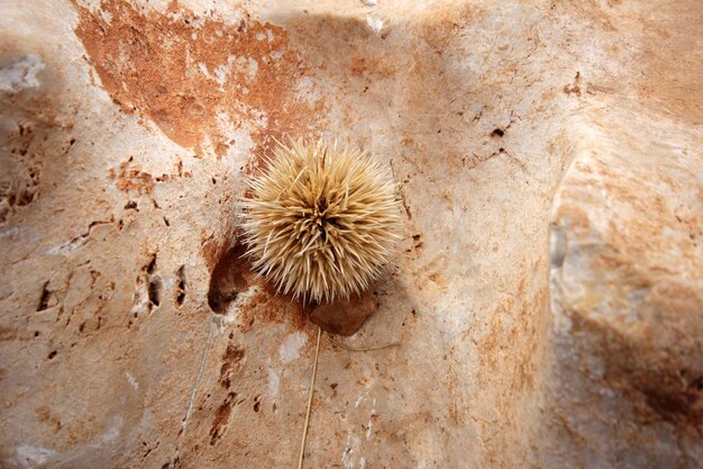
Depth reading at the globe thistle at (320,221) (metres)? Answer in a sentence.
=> The estimated depth of the globe thistle at (320,221) from the camera is 0.158m.
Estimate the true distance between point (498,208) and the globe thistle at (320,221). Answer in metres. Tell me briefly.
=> Straight-line distance, point (498,208) to the globe thistle at (320,221): 0.061m.
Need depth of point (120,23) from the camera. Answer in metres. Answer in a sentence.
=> The camera is separated from point (120,23) by 0.170m.
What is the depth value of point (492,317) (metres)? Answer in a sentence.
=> Point (492,317) sits 0.168m from the camera.
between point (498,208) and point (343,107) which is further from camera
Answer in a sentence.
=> Of the pair point (498,208) and point (343,107), the one farther out is point (343,107).
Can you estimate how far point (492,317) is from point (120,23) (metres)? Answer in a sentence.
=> Point (120,23) and point (492,317) sit about 0.150m from each other.
